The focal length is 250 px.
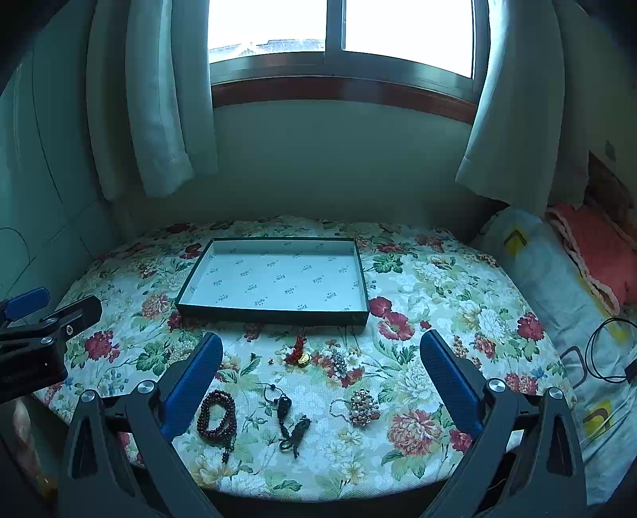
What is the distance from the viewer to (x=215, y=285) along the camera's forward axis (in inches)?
18.01

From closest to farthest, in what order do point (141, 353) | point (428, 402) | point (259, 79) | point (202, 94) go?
point (428, 402) < point (141, 353) < point (202, 94) < point (259, 79)

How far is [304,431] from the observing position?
254 millimetres

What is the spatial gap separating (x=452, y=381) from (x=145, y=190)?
2.285 feet

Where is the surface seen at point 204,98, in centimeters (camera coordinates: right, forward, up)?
(-29.9, 46.2, 43.0)

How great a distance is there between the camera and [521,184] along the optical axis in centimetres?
50.2

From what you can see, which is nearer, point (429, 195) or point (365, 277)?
point (365, 277)

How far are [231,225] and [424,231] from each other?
58.2cm

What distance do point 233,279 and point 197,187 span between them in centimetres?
38.2

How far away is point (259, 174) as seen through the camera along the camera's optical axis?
67.1 cm

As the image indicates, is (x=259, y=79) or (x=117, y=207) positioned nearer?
(x=259, y=79)

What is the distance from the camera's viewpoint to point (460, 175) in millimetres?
543

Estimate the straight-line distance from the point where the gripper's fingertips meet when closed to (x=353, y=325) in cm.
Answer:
27.6

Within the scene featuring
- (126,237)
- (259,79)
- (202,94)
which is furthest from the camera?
(126,237)

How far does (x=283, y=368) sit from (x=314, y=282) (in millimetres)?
189

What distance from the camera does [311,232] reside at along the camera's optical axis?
0.634 m

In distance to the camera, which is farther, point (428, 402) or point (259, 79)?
point (259, 79)

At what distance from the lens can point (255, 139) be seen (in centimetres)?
61.2

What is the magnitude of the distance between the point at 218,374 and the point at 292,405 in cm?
11.9

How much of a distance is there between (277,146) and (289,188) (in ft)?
0.432

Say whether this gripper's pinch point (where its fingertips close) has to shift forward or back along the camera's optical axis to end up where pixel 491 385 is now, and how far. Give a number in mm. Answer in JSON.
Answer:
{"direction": "back", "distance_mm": 64}

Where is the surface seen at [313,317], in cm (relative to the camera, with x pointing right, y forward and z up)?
(-1.2, 37.8, -7.9)

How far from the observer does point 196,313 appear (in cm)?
38.0

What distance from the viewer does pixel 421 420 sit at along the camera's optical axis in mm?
260

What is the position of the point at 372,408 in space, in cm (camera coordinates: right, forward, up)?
(6.6, 27.4, -18.4)

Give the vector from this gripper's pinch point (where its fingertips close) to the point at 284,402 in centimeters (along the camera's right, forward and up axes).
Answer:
(-4.9, 14.6, -13.7)

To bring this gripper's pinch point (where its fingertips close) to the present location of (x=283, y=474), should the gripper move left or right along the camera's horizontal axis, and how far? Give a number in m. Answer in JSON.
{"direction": "left", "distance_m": 0.046}
